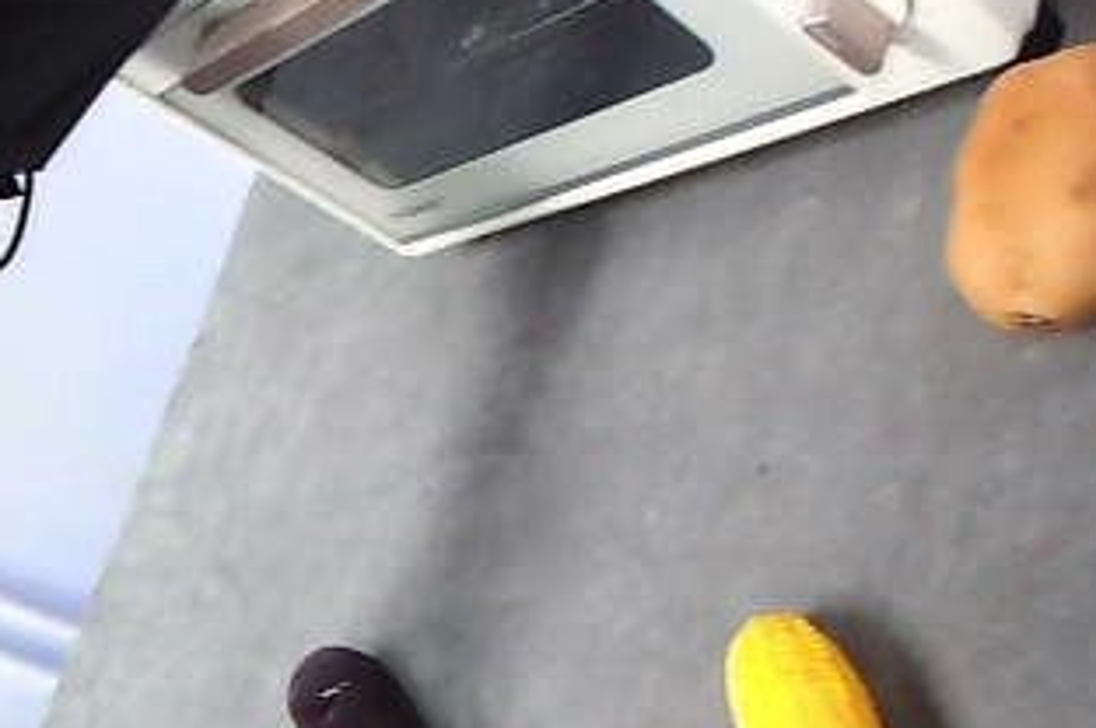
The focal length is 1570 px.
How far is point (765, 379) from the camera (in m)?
0.60
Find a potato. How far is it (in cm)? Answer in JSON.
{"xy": [1069, 162], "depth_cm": 45.3}
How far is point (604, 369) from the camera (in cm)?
68.0
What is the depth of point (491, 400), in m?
0.73
